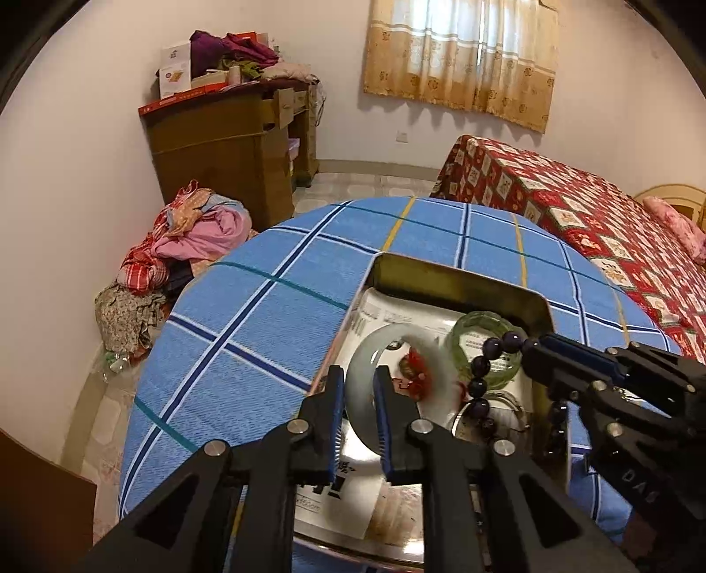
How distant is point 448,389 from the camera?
11.9cm

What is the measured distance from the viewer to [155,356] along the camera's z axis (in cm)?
16.8

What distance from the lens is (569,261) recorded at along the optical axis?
28.4 cm

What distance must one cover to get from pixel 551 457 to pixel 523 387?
0.067 m

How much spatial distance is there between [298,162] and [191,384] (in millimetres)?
1843

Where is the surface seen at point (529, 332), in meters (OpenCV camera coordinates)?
(0.148, 0.024, 0.197)

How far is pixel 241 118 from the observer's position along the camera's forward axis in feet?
2.527

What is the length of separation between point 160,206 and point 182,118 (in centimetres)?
43.8

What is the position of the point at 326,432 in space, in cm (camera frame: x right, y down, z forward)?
(-0.9, 4.0, 7.7)

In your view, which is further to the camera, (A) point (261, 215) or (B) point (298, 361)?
(A) point (261, 215)

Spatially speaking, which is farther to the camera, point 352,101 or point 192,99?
point 352,101

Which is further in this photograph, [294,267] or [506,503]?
[294,267]

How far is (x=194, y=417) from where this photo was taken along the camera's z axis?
140 mm

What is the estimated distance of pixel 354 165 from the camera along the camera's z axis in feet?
6.539

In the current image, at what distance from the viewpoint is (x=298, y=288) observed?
0.228 meters

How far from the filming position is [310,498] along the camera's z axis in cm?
11.8

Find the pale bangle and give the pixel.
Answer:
(399, 388)

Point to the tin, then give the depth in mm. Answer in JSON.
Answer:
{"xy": [459, 287], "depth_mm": 207}

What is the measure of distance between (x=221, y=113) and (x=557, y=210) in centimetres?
112.9
